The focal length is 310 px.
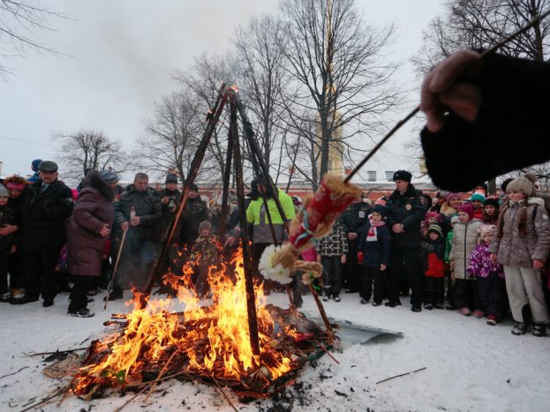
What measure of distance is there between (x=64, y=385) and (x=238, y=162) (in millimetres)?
2683

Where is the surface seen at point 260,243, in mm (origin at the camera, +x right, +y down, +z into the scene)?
(-293, 798, 6646)

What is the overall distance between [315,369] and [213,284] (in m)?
1.94

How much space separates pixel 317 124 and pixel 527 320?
1282 cm

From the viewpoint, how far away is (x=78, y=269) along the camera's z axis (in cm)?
513

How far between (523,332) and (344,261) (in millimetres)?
3234

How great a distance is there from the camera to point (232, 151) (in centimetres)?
360

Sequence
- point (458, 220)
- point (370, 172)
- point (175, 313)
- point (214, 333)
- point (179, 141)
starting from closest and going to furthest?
point (214, 333), point (175, 313), point (458, 220), point (179, 141), point (370, 172)

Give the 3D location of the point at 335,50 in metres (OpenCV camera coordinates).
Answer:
(2.84, -7.34, 14.81)

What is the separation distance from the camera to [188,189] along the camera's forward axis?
11.0 ft

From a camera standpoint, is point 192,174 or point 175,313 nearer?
point 192,174

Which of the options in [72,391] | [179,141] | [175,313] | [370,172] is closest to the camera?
[72,391]

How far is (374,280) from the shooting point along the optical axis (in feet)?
20.8

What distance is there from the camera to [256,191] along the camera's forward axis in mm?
6513

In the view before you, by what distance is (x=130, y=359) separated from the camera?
3.16m

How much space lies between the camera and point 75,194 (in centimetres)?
749

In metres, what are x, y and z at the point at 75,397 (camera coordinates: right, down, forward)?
(-1.73, 1.66, 2.75)

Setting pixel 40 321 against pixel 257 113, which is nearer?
pixel 40 321

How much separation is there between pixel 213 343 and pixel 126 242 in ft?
13.4

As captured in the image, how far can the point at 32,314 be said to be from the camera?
16.9 feet

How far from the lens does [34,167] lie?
750cm

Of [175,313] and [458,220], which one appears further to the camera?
[458,220]

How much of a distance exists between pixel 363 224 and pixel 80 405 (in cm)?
601
